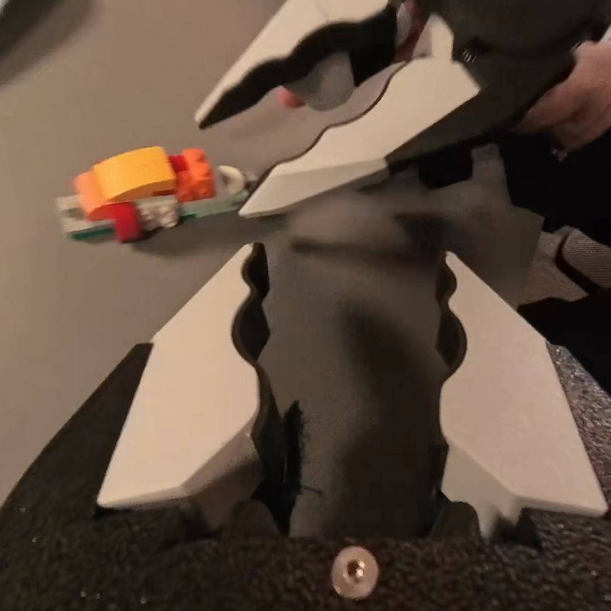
### What is the depth value of the spot at pixel (318,127)? Round it. Say it as you would aloud.
Twenty-three centimetres.

### How far back from the lens is the spot at pixel (382,364)? Round it. Say it as you would aloud.
Eighteen centimetres.

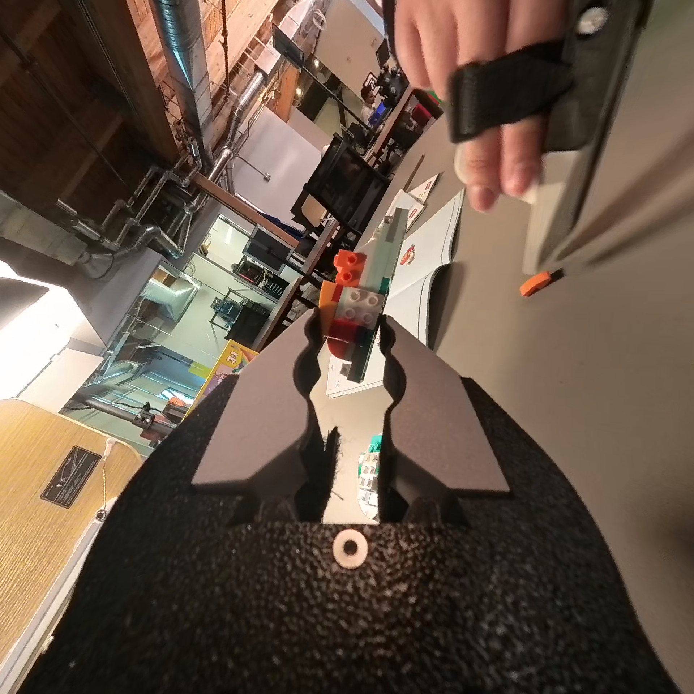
### What is the depth value of the spot at pixel (608,307)? Round it. Say it as you would aloud.
Fourteen centimetres.

### How far back from the lens is the spot at pixel (604,47)? Round it. Say it as you would aloud.
Nine centimetres.

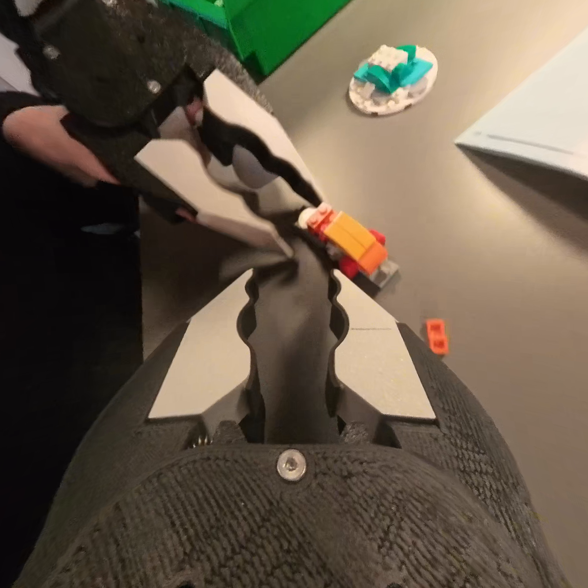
### What is the depth value of the spot at pixel (134,207)? Round it. Say it as you would aloud.
Twenty-five centimetres.

### How far back from the lens is the spot at pixel (324,559)? Round it. Say it as you would aloud.
Four centimetres.

